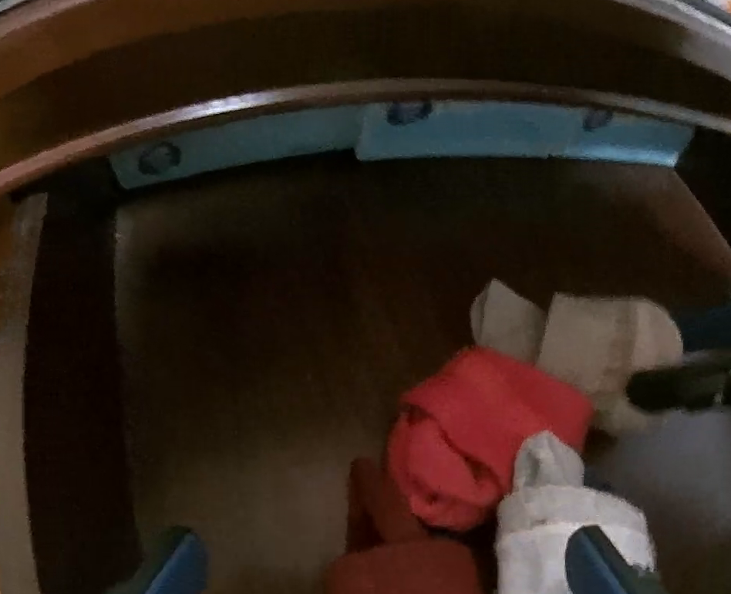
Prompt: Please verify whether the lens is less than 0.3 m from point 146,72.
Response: Yes

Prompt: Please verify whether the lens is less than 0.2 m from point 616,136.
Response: No

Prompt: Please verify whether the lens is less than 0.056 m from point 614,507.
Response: No

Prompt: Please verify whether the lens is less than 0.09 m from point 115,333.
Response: No

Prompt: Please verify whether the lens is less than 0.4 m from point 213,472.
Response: Yes

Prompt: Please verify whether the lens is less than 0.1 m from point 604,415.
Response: No

